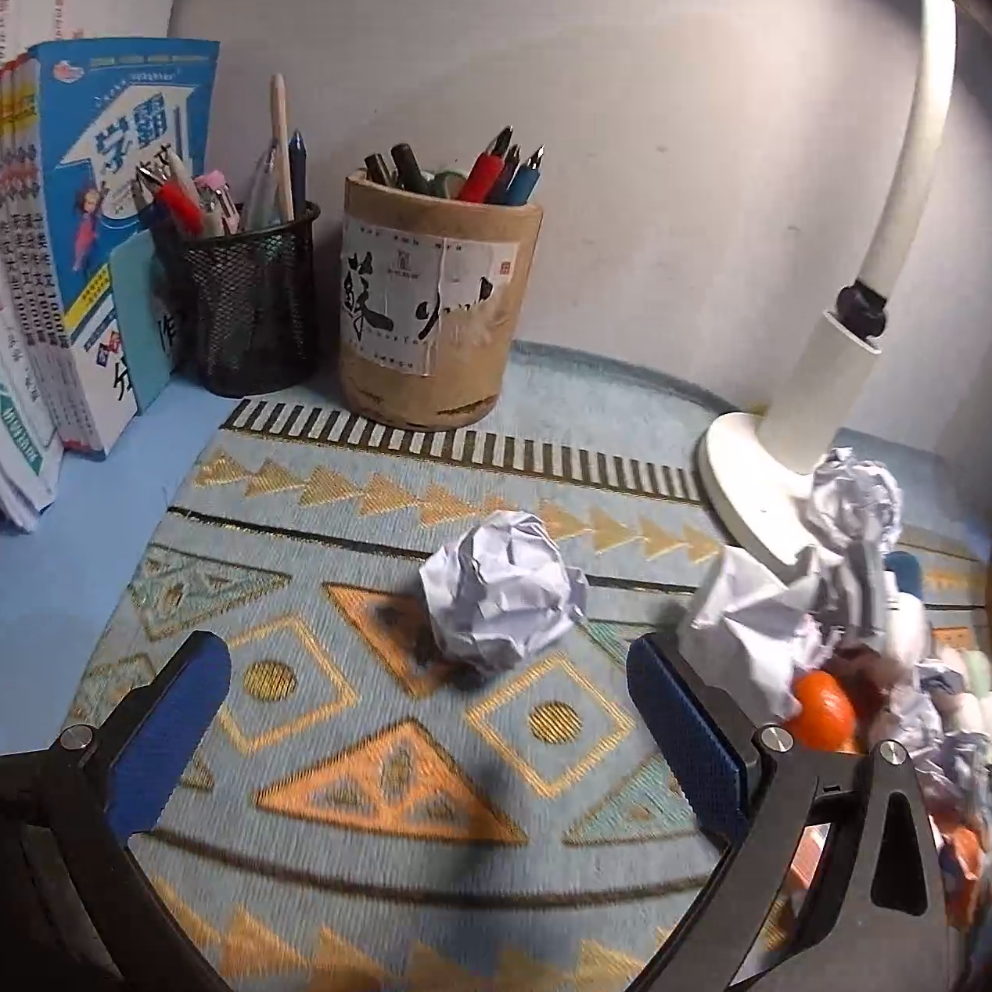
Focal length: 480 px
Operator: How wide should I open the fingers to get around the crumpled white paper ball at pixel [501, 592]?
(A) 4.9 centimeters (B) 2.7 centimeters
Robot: (A)
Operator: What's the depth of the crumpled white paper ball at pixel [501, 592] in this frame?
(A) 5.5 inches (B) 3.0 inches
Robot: (A)
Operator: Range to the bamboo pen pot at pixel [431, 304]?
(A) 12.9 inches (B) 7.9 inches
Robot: (B)
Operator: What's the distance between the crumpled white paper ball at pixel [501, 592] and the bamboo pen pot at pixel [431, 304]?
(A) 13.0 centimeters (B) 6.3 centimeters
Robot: (A)
